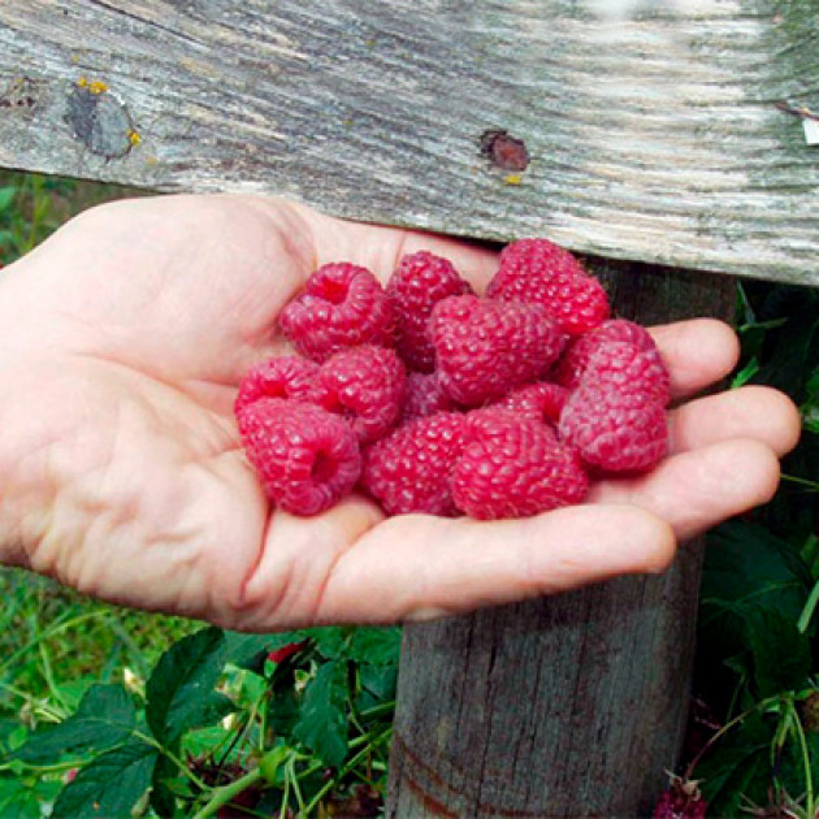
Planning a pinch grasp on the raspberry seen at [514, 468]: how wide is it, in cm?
approximately 1.9 cm
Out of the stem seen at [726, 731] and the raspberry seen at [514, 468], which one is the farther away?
the stem
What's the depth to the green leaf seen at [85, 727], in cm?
approximately 40.4 cm
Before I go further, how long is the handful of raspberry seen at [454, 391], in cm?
approximately 8.5 cm
